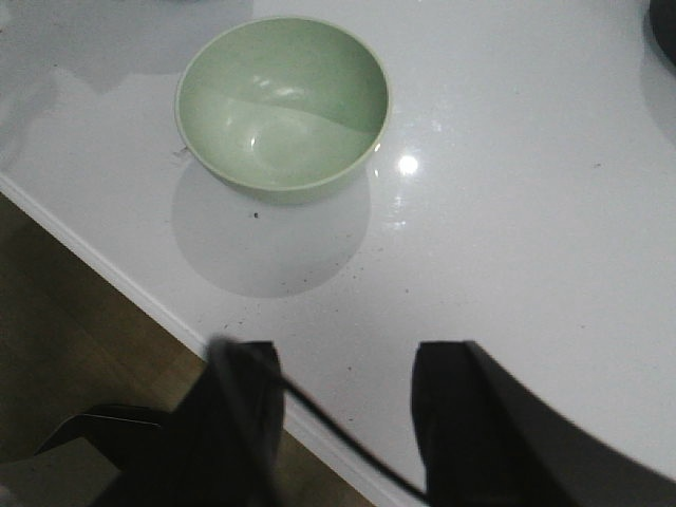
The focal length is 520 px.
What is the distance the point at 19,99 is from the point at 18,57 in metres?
0.04

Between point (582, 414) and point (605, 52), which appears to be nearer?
point (582, 414)

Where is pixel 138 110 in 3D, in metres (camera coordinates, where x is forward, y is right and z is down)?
(0.391, -0.146, -0.098)

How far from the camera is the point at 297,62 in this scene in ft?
1.20

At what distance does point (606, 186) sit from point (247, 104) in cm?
25.9

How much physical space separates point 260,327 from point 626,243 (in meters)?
0.25

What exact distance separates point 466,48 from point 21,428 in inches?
41.02

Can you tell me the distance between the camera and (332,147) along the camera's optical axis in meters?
0.37

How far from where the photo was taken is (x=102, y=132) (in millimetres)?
383

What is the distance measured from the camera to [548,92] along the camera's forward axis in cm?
40.2

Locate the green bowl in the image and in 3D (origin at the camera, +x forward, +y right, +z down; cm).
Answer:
[283, 106], at (37.4, -3.7, -9.7)

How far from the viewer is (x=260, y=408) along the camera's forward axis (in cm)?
9.2

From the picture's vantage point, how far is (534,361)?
317mm

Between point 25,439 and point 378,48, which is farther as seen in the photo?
point 25,439

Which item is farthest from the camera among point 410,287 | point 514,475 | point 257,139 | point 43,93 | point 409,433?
point 43,93

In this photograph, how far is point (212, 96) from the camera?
347 millimetres

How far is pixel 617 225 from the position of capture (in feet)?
1.17

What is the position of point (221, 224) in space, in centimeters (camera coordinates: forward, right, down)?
(35.2, -7.7, -1.1)
